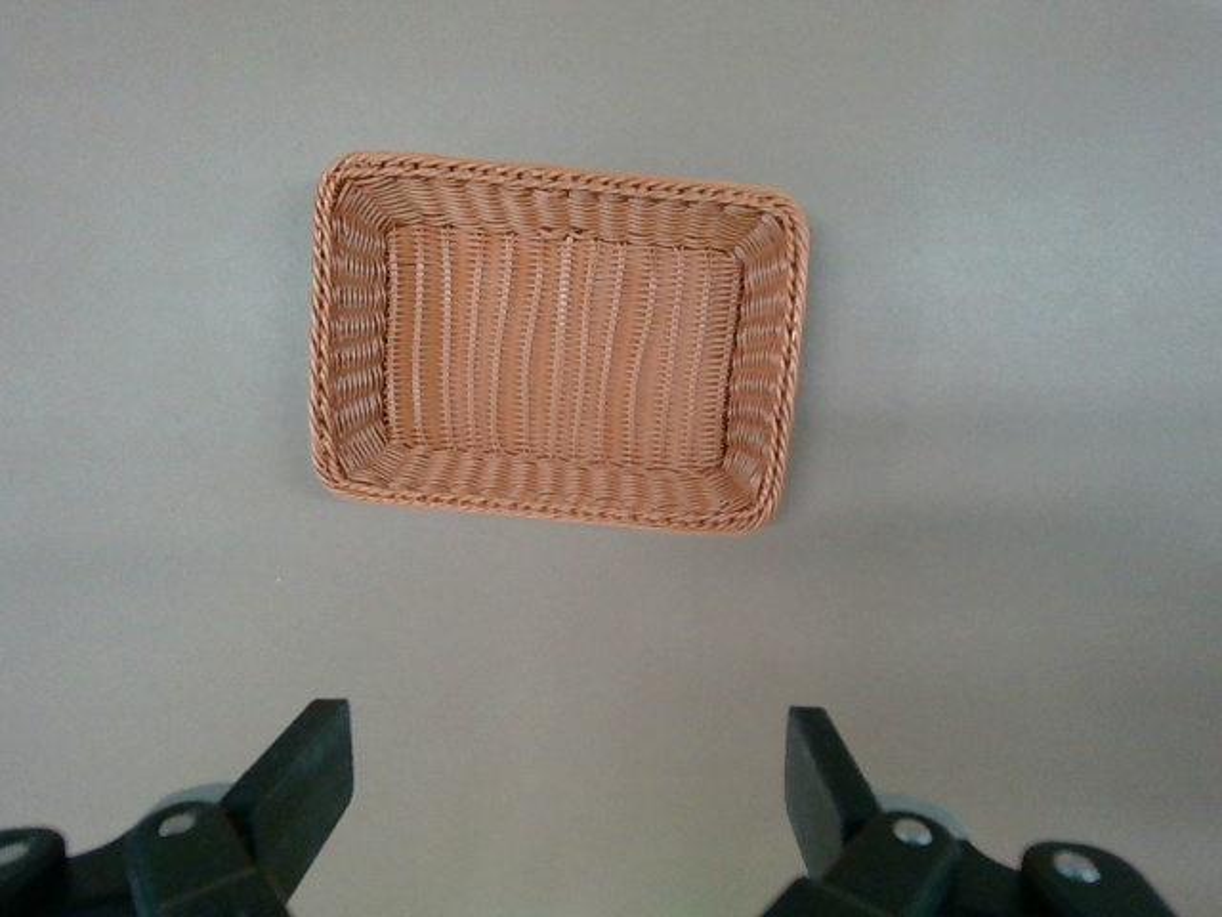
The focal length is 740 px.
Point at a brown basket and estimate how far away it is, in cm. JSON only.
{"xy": [548, 342], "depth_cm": 57.6}
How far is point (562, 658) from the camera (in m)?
0.625
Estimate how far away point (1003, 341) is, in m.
0.583
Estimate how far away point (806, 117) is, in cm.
55.4
